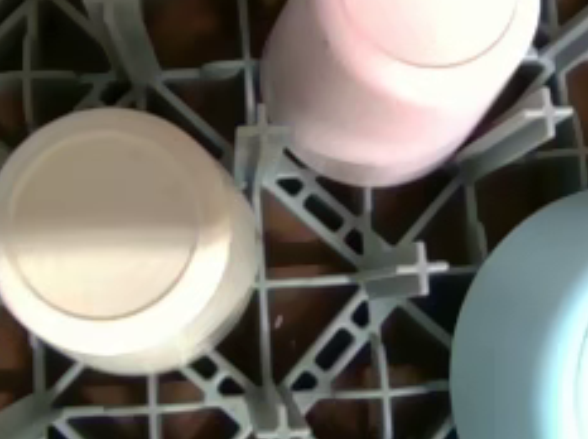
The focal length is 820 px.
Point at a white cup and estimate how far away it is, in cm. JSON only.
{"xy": [119, 238], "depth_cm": 18.8}
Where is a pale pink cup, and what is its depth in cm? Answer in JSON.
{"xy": [407, 23], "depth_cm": 20.1}
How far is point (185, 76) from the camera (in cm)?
29.1
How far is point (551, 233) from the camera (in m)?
0.229
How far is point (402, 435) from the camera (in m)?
0.282
